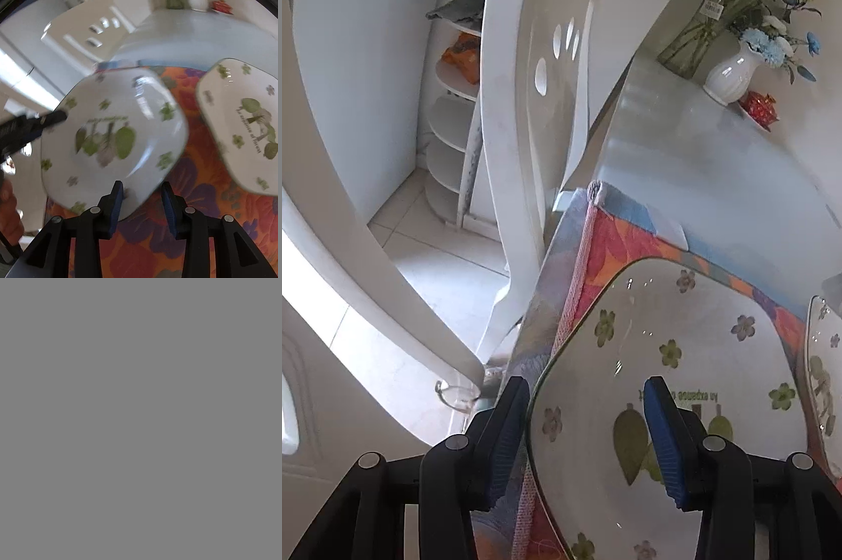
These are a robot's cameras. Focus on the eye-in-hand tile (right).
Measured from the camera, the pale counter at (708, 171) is 30.2 cm away.
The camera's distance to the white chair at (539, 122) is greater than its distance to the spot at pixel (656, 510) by 15.8 cm.
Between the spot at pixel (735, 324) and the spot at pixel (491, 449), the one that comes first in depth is the spot at pixel (491, 449).
